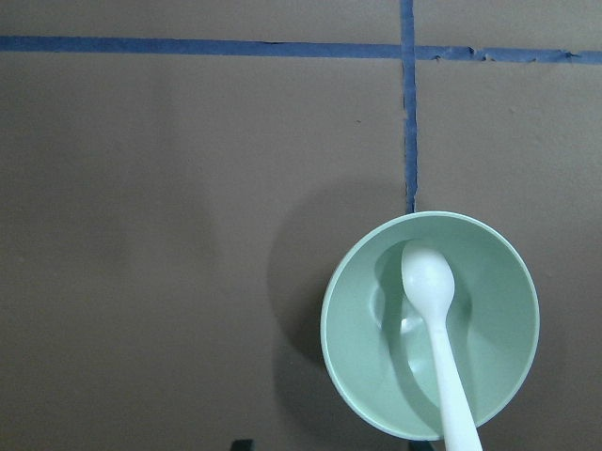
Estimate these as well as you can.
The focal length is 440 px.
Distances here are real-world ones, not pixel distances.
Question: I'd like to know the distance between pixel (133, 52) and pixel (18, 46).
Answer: 7.0 cm.

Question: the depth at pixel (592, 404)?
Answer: 33.6 cm.

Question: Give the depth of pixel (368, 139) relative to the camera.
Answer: 30.7 cm.

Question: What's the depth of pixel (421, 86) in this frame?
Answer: 31.2 cm.

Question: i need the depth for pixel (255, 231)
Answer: 29.7 cm.

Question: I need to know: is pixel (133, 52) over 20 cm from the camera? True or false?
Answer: True.

